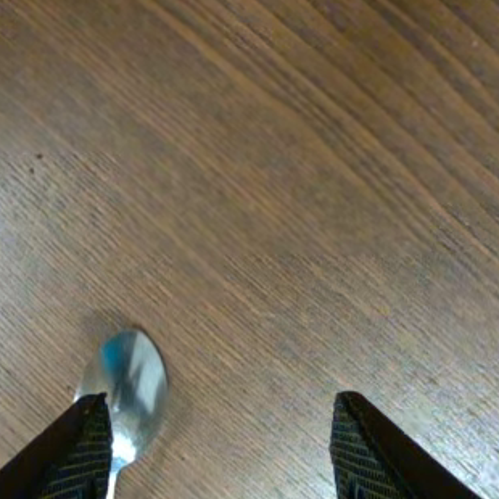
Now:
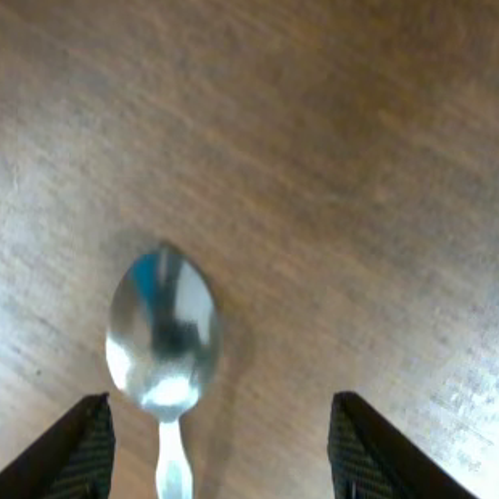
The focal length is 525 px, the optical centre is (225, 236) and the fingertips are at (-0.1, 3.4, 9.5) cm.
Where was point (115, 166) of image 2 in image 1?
[112, 261]
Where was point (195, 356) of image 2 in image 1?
[141, 420]
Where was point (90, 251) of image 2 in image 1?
[72, 321]
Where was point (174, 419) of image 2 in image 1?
[116, 470]
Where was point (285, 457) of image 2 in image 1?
out of view
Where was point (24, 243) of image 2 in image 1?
[14, 305]
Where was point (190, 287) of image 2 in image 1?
[151, 362]
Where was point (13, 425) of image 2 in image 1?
out of view
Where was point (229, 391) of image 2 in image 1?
[161, 453]
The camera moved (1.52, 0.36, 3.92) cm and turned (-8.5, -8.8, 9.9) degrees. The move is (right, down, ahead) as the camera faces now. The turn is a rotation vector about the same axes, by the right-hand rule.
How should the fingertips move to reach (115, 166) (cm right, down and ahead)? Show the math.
Match in image 1: (112, 261)
Lens distortion: small
Without the rotation = (112, 261) rotated by (8.5, 8.8, -9.9) degrees = (193, 195)
Parallax in x = 193 − 115 = 78 px
Pixels from centre = 193 − 225 = -32 px
Depth = (focal length × move right − pixels from centre × move ahead) ÷ parallax = (525 × 1.52 − (-32) × 3.92) ÷ 78 = (798 − (-125.44)) ÷ 78 = 923.44 ÷ 78 = 11.8 cm
Right of the camera = (x − centre x) × depth ÷ focal length = (115 − 225) × 11.8 ÷ 525 = -2.5 cm
Down from the camera = (y − centre y) × depth ÷ focal length = (166 − 236) × 11.8 ÷ 525 = -1.6 cm
Offset = (right, down, depth) − fingertips = (-2.5, -1.6, 11.8) − (-0.1, 3.4, 9.5) = (-2.4, -5.0, 2.3) cm
Between the fingers? no
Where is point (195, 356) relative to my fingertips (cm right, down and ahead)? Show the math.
Match in image 1: (141, 420)
Lens distortion: small
Without the rotation = (141, 420) rotated by (8.5, 8.8, -9.9) degrees = (248, 340)
Parallax in x = 248 − 195 = 53 px
Pixels from centre = 248 − 225 = 23 px
Depth = (focal length × move right − pixels from centre × move ahead) ÷ parallax = (525 × 1.52 − 23 × 3.92) ÷ 53 = (798 − 90.16) ÷ 53 = 707.84 ÷ 53 = 13.4 cm
Right of the camera = (x − centre x) × depth ÷ focal length = (195 − 225) × 13.4 ÷ 525 = -0.8 cm
Down from the camera = (y − centre y) × depth ÷ focal length = (356 − 236) × 13.4 ÷ 525 = 3.1 cm
Offset = (right, down, depth) − fingertips = (-0.8, 3.1, 13.4) − (-0.1, 3.4, 9.5) = (-0.7, -0.3, 3.9) cm
Between the fingers? no
